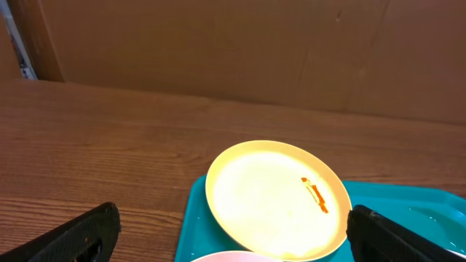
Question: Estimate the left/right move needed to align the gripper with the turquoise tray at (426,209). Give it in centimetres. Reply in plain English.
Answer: It's 27.9 cm right.

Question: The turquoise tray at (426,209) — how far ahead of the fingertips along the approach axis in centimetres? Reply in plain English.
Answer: Still 18.5 cm.

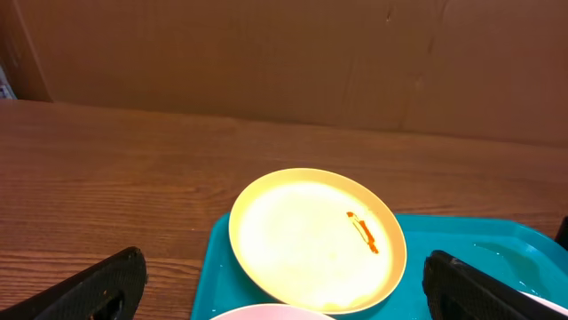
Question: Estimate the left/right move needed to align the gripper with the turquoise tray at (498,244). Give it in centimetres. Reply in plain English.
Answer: It's 26.3 cm right.

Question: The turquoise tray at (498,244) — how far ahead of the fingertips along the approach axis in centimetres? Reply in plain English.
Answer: Still 20.1 cm.

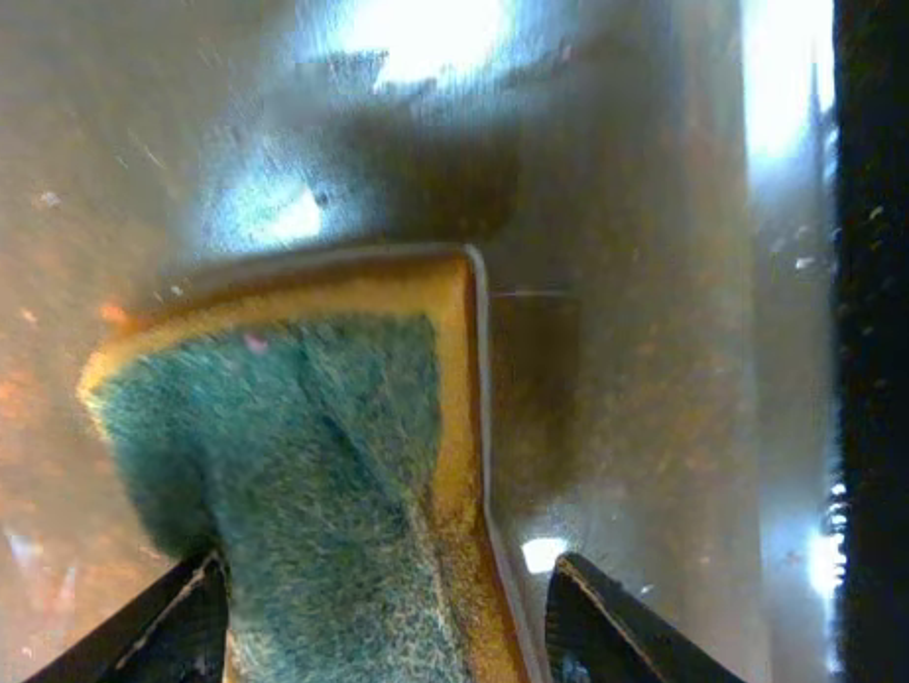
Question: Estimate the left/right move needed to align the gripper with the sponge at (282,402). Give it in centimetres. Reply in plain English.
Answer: It's 1.4 cm left.

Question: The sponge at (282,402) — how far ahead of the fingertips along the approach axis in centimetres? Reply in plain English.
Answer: Still 0.8 cm.

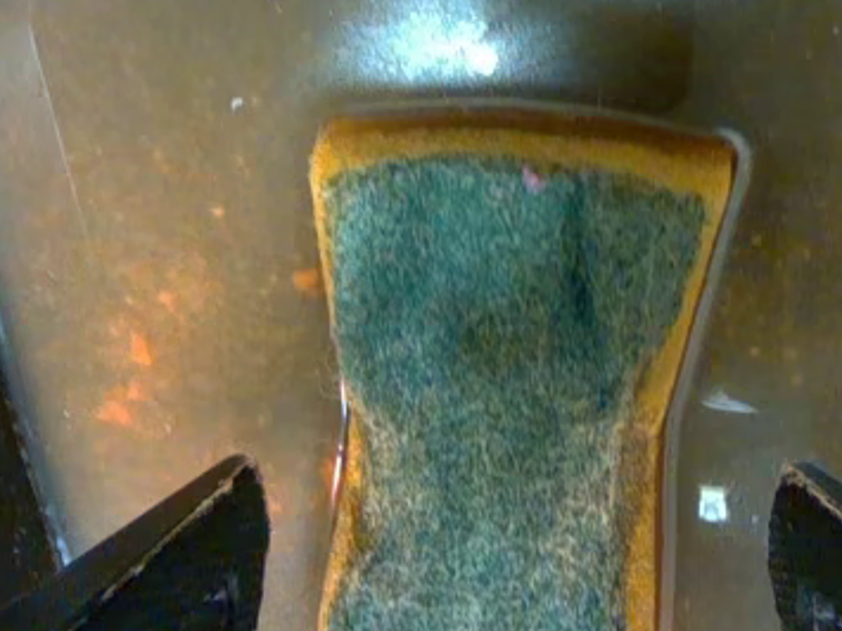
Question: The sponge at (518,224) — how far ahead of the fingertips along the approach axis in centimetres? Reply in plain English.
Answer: Still 0.8 cm.

